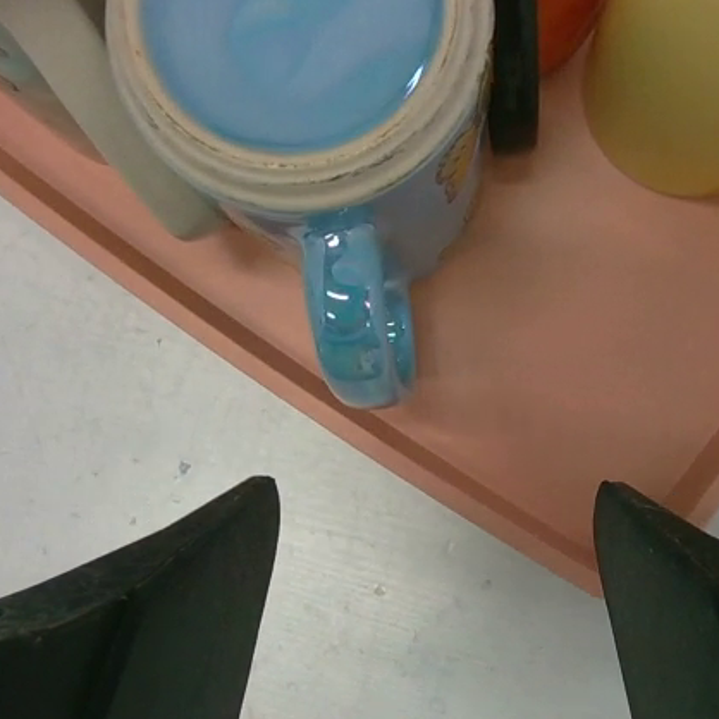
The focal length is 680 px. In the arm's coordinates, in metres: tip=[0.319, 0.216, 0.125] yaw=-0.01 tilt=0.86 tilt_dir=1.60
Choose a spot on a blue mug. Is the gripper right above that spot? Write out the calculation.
Blue mug: pixel (288, 69)
Going straight down, the gripper lands at: (452, 458)
Gap right in the picture ≈ -0.030 m
Gap up in the picture ≈ 0.090 m
Picture right, in the arm's axes = (cos(yaw), sin(yaw)) = (cos(-0.01), sin(-0.01)) = (1.000, -0.010)
Picture up, in the arm's axes = (-sin(yaw), cos(yaw)) = (0.010, 1.000)
Move = gap right * picture right + gap up * picture up = -0.030 * (1.000, -0.010) + 0.090 * (0.010, 1.000) = (-0.029, 0.090) m
Target = tip + move = (0.319, 0.216) + (-0.029, 0.090) = (0.290, 0.306) m
Length of the move = sqrt((-0.029)^2 + 0.090^2) = 0.095 m
Lined up (within 0.02 m)? 0.095 >= 0.02, so no
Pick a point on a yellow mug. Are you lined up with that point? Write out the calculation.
Yellow mug: pixel (711, 85)
Going straight down, the gripper lands at: (452, 458)
Gap right in the picture ≈ 0.073 m
Gap up in the picture ≈ 0.107 m
Picture right, in the arm's axes = (cos(yaw), sin(yaw)) = (cos(-0.01), sin(-0.01)) = (1.000, -0.010)
Picture up, in the arm's axes = (-sin(yaw), cos(yaw)) = (0.010, 1.000)
Move = gap right * picture right + gap up * picture up = 0.073 * (1.000, -0.010) + 0.107 * (0.010, 1.000) = (0.074, 0.106) m
Target = tip + move = (0.319, 0.216) + (0.074, 0.106) = (0.393, 0.322) m
Length of the move = sqrt(0.074^2 + 0.106^2) = 0.129 m
Lined up (within 0.02 m)? 0.129 >= 0.02, so no
